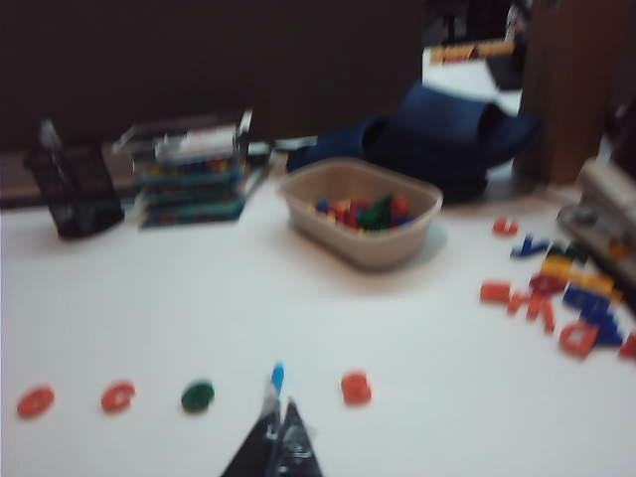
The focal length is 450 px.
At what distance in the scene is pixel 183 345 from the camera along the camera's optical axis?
0.382 meters

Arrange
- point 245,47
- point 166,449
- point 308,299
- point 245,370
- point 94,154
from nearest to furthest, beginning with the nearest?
1. point 166,449
2. point 245,370
3. point 308,299
4. point 94,154
5. point 245,47

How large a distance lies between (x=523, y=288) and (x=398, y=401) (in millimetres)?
160

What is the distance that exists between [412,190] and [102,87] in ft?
1.665

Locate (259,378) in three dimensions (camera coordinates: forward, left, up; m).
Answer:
(0.340, 0.048, -0.106)

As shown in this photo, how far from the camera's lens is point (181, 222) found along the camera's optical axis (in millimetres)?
575

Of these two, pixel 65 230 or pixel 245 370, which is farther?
pixel 65 230

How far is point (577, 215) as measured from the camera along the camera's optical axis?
17.78 inches

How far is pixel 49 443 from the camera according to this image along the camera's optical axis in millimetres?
313

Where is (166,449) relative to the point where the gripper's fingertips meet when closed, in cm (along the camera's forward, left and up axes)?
(20.2, 9.4, -10.2)

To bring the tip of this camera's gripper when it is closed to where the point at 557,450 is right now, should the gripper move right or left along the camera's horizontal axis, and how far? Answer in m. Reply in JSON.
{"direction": "right", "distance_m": 0.146}

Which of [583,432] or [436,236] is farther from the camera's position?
[436,236]

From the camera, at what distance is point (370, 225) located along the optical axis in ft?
1.548

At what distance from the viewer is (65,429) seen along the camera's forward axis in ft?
1.056

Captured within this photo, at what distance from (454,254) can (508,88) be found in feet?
1.915

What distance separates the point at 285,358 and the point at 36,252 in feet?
1.281

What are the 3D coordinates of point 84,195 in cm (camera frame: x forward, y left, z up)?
(56.0, 29.4, 5.2)

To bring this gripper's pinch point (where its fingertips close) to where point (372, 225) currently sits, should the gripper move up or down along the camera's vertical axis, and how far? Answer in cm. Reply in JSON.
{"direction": "up", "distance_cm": 5.0}

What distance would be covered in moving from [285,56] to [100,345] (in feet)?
1.502

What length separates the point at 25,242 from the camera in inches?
23.01

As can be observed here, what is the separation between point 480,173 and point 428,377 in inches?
10.11

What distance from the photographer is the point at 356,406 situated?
0.308 meters

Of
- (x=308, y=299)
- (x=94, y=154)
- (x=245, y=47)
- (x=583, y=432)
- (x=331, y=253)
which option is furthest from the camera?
(x=245, y=47)

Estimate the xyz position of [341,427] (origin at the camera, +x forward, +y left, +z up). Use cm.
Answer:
(29.5, -1.1, -12.4)

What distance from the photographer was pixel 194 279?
46.5 cm

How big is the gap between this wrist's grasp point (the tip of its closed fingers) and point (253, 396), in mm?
247

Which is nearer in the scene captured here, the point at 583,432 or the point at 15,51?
the point at 583,432
